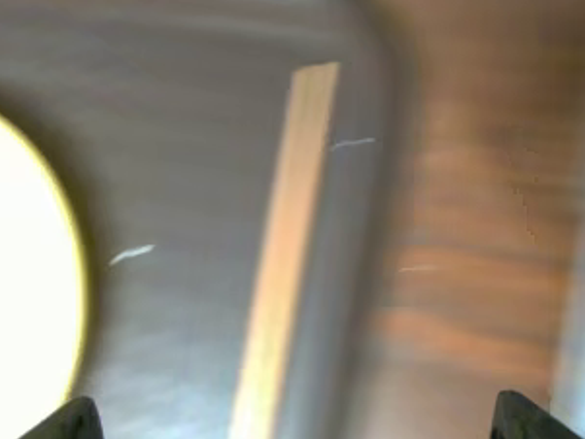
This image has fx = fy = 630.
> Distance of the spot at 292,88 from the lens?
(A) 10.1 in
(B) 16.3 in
(A) 10.1 in
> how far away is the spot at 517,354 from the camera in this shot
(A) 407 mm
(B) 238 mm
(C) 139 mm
(B) 238 mm
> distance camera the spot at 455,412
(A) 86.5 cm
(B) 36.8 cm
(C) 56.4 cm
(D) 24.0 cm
(D) 24.0 cm
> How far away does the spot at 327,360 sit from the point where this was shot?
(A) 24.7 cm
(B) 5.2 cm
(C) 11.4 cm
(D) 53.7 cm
(A) 24.7 cm
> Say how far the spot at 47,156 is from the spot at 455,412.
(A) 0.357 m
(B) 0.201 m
(B) 0.201 m
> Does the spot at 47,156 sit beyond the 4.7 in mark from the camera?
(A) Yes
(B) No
(A) Yes
